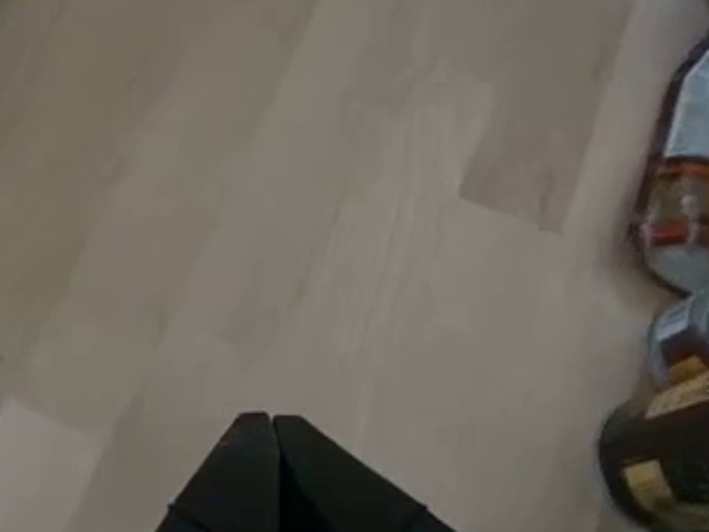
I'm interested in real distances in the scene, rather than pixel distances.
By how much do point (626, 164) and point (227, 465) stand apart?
291 millimetres

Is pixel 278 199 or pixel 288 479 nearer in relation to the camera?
pixel 288 479

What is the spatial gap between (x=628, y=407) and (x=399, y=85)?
0.158 meters

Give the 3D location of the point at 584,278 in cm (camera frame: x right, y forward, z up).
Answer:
(8.8, 31.8, -0.6)

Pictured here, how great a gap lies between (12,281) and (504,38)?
23.6 centimetres

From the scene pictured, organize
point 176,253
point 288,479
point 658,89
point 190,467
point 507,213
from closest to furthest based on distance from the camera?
point 288,479 → point 190,467 → point 176,253 → point 507,213 → point 658,89

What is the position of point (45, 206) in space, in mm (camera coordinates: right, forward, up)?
(-126, 293, 25)

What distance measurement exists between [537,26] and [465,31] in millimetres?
32

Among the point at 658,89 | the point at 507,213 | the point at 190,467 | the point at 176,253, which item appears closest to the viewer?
the point at 190,467

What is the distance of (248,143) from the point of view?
12.52 inches

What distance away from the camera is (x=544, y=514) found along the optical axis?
0.281m

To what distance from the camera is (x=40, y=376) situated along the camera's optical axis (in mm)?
268

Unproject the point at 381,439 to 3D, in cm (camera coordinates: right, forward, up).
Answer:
(0.9, 28.1, -6.4)

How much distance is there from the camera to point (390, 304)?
0.301 metres

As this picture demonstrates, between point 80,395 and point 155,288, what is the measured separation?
51 mm

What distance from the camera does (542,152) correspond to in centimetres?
33.7

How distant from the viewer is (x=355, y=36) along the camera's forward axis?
1.133 feet

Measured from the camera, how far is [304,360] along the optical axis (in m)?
0.287

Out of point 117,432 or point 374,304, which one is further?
point 374,304

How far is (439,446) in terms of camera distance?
0.931ft

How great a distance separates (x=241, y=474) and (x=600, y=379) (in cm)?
24.5

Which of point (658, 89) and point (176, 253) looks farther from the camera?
point (658, 89)

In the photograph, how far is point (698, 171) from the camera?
323 millimetres
